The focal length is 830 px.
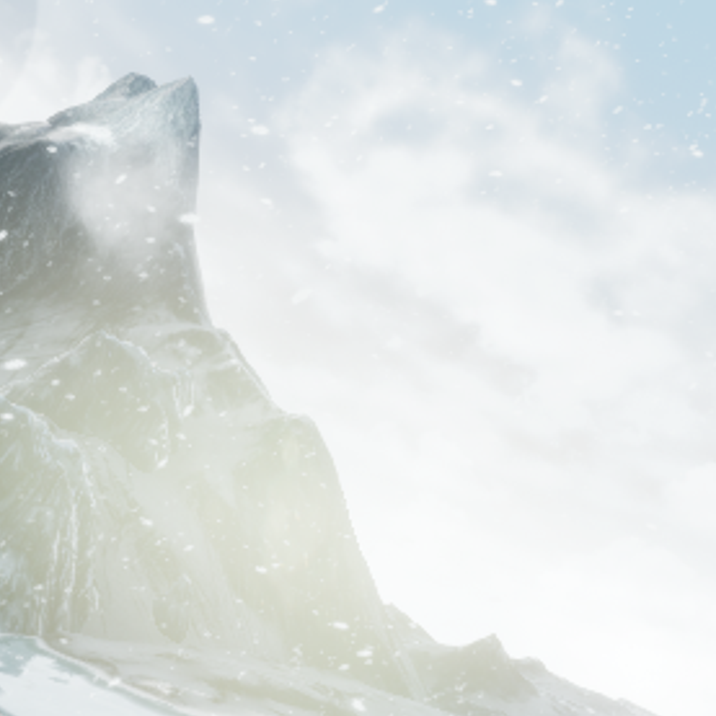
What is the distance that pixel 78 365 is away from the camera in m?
32.0

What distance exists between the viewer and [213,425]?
3776cm

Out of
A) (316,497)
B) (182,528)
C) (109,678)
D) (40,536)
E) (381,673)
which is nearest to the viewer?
(109,678)

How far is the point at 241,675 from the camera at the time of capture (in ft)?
67.1

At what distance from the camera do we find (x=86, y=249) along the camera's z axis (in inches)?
1947

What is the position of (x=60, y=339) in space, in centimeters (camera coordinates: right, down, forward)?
(-1432, -39, 4212)

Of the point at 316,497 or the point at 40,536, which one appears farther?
the point at 316,497

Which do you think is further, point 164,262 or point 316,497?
point 164,262

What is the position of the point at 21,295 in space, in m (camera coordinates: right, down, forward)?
(-16.93, -2.57, 44.70)

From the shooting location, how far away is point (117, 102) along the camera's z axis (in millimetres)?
62611

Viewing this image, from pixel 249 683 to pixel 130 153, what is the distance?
4398 cm

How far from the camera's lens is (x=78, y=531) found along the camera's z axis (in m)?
24.2

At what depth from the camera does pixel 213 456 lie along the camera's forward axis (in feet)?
114

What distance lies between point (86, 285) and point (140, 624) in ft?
87.6

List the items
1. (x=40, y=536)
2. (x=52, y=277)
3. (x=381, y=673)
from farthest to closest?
(x=52, y=277) → (x=381, y=673) → (x=40, y=536)

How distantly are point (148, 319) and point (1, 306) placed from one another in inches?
275

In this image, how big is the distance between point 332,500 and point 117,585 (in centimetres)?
1311

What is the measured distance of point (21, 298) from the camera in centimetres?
4450

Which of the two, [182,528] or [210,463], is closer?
[182,528]

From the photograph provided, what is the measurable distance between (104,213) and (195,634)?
32.9m

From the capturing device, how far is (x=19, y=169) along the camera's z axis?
49.8m

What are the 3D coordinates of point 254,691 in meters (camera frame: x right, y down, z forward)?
(-2.60, 8.34, 19.51)

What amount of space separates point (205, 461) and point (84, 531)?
32.2 ft
